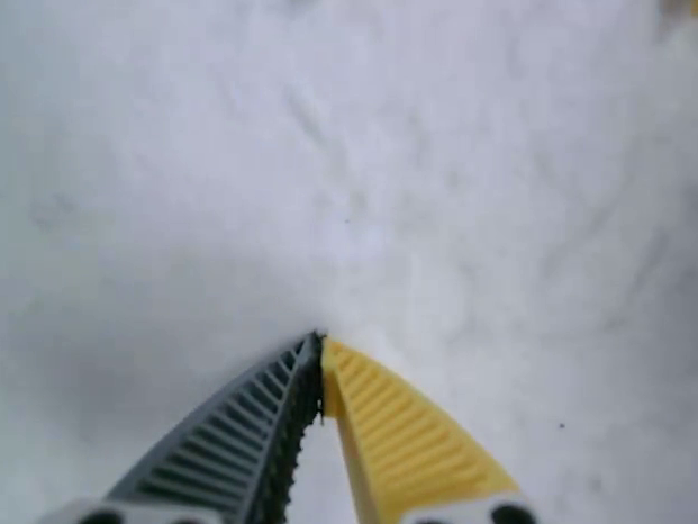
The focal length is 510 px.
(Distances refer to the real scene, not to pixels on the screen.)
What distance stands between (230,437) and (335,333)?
38mm

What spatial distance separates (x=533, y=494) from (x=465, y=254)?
0.067 m

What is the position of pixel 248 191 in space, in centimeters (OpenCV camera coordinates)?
(-2.2, -1.6, 11.3)

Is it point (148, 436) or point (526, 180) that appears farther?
point (148, 436)

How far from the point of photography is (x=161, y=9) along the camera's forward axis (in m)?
0.104

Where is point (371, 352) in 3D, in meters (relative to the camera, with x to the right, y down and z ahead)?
(0.005, 0.022, 0.122)

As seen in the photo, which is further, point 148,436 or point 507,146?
point 148,436

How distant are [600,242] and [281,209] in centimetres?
7.1

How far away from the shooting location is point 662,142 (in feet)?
0.349

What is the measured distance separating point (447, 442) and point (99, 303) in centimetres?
8.6

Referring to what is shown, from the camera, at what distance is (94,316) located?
0.404ft

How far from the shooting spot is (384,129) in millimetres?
108

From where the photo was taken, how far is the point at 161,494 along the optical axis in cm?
8.0

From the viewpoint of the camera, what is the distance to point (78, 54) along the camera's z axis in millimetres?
107

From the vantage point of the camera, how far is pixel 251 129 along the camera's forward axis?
0.359ft

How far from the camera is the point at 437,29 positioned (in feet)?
0.336

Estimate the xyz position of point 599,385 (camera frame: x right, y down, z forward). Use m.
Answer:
(0.060, 0.029, 0.122)

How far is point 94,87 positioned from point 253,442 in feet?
0.264

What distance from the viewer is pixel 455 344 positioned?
121mm

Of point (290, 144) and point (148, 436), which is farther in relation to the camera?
point (148, 436)

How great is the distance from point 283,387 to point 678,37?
0.106 meters
